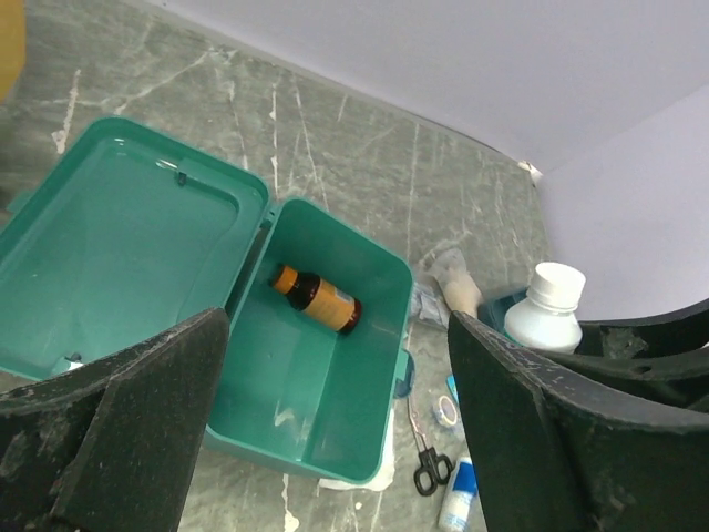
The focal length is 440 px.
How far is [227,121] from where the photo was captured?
0.532 metres

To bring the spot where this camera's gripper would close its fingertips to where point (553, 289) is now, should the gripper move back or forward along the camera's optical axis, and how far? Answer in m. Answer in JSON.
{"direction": "forward", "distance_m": 0.101}

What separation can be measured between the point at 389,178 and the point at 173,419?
0.594 m

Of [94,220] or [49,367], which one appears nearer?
[49,367]

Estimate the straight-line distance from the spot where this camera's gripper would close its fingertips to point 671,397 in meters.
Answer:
0.160

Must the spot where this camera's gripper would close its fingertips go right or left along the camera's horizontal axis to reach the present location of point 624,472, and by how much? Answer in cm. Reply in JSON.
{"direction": "right", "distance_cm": 3.4}

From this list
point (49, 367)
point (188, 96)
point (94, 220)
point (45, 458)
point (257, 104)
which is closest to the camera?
point (45, 458)

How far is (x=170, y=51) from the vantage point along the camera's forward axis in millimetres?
518

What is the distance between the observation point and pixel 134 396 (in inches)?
3.53

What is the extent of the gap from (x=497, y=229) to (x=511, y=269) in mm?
77

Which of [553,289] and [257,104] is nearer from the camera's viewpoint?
[553,289]

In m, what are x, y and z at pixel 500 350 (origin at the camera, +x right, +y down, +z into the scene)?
(0.036, 0.020, 0.106)

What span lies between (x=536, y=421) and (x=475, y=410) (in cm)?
3.9

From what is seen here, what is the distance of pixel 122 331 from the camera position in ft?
1.027

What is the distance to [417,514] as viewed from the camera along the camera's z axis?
49.5 cm

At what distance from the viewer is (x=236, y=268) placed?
0.343 metres

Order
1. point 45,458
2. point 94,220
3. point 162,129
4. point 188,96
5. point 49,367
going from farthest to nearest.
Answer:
1. point 188,96
2. point 162,129
3. point 94,220
4. point 49,367
5. point 45,458

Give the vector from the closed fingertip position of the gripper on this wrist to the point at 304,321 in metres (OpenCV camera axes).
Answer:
(-0.057, 0.042, 0.345)

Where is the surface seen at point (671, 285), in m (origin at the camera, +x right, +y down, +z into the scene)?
(0.550, 0.028, 0.741)

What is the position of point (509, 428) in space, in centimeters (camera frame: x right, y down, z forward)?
(3.5, 3.5, 9.6)

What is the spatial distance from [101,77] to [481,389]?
0.516m

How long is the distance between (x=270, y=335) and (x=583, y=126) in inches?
29.11

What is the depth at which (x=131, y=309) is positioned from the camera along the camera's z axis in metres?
0.322

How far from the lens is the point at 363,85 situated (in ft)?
2.323

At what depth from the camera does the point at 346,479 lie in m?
0.325

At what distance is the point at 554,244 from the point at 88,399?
3.198ft

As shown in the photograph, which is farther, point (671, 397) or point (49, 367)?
point (49, 367)
